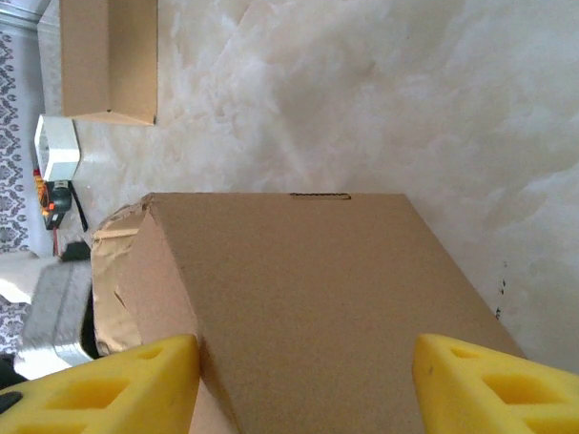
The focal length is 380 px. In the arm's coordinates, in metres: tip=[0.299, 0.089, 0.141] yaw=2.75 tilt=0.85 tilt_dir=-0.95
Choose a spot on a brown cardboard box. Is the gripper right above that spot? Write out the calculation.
Brown cardboard box: pixel (109, 13)
Spot straight below the gripper: (486, 273)
Offset right in the picture ~ -0.331 m
Offset up in the picture ~ 0.218 m
Picture right, in the arm's axes = (cos(yaw), sin(yaw)) = (cos(2.75), sin(2.75)) = (-0.924, 0.382)
Picture up, in the arm's axes = (-sin(yaw), cos(yaw)) = (-0.382, -0.924)
Move = offset right * picture right + offset up * picture up = -0.331 * (-0.924, 0.382) + 0.218 * (-0.382, -0.924) = (0.223, -0.328) m
Target = tip + move = (0.299, 0.089) + (0.223, -0.328) = (0.522, -0.239) m
Length of the move = sqrt(0.223**2 + (-0.328)**2) = 0.397 m
Lined up (within 0.02 m)? 0.397 >= 0.02, so no
